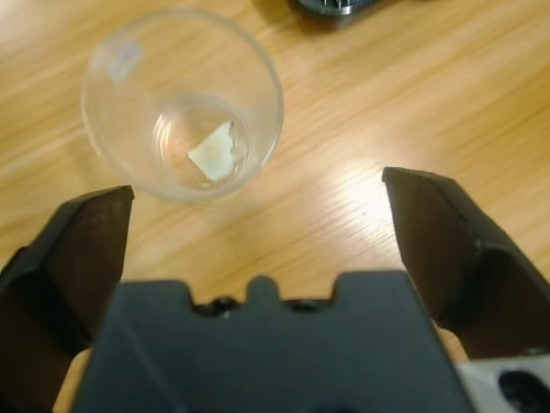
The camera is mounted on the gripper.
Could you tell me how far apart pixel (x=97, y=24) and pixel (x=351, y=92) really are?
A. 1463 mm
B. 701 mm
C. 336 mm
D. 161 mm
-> D
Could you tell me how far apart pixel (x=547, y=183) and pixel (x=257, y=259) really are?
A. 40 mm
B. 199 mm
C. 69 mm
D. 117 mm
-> B
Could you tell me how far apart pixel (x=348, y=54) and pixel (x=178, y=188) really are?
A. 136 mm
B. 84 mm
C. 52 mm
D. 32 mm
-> A
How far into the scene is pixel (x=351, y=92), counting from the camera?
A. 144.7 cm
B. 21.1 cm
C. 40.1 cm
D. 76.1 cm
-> B
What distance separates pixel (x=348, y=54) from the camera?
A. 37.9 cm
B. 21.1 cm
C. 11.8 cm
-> B
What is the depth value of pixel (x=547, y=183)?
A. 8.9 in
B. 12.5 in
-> A
